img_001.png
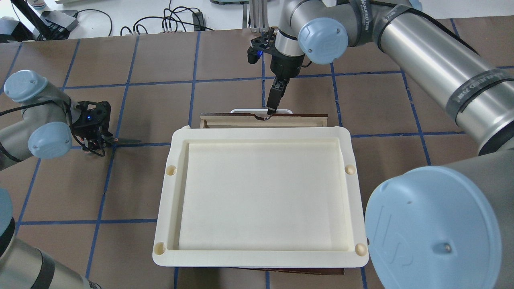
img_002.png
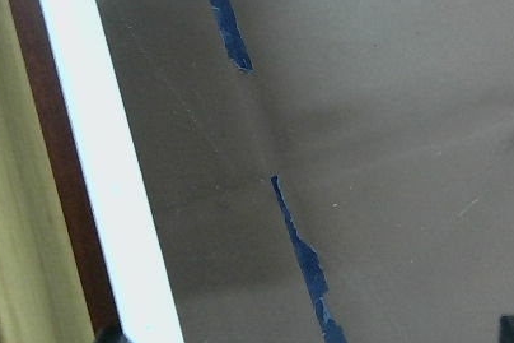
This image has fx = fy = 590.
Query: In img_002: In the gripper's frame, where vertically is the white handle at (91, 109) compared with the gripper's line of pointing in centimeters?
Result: Just 6.3 centimetres up.
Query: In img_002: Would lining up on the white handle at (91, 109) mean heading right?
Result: Nope.
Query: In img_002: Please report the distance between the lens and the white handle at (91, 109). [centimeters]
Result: 13.8 centimetres, roughly.
